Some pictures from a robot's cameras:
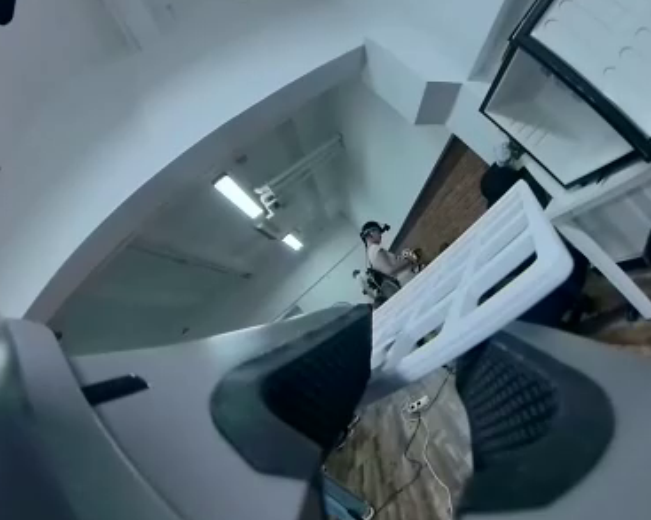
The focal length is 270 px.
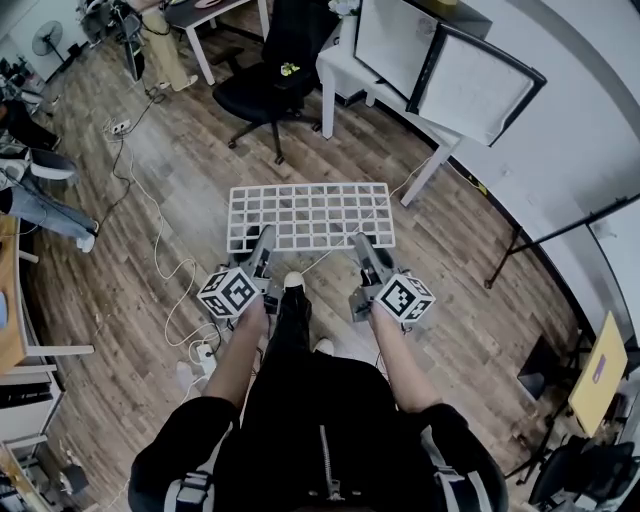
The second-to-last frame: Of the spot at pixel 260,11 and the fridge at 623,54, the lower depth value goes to the fridge at 623,54.
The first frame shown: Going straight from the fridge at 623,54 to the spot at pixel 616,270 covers 871 millimeters.
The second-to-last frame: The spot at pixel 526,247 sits 80 millimeters from the camera.
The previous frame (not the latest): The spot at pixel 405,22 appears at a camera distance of 991 millimeters.
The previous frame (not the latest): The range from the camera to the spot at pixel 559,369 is 55 millimeters.
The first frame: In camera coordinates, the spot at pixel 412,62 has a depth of 1068 millimeters.
